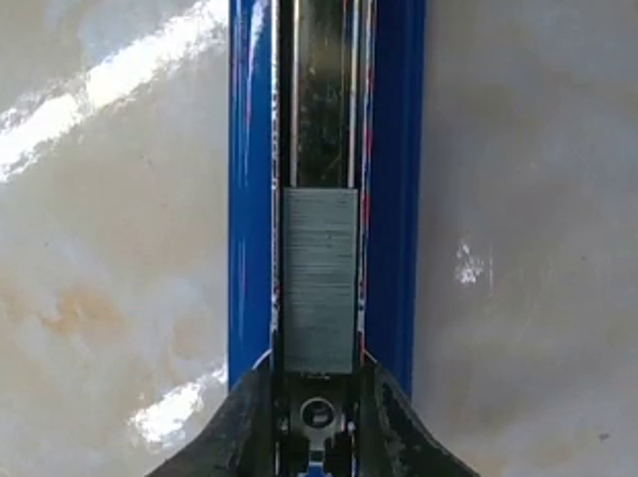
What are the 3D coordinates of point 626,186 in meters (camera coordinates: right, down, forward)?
(0.058, -0.010, 0.151)

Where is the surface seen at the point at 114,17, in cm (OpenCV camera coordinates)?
(-3.7, -4.0, 14.8)

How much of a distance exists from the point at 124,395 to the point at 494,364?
77mm

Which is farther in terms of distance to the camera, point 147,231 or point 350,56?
point 147,231

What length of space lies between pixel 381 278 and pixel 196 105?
0.047 metres

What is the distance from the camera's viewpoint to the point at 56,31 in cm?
15.0

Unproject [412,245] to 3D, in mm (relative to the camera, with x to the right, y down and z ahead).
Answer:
(18, 1, 151)

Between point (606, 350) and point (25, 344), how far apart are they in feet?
0.389

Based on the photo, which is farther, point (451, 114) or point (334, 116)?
point (451, 114)

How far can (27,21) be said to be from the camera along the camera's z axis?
149 millimetres

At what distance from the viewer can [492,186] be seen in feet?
0.501

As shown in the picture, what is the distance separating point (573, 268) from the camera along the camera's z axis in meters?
0.156

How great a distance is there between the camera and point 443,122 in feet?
0.492

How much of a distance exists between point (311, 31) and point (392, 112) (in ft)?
0.086

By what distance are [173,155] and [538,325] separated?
7.9 centimetres

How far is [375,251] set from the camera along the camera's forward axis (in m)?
0.149

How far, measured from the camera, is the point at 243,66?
0.142m

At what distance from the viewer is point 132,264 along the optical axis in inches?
6.34

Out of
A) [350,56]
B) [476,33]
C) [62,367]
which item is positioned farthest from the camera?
[62,367]

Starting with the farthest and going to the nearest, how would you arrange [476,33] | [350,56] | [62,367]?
1. [62,367]
2. [476,33]
3. [350,56]

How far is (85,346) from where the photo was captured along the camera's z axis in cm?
16.6
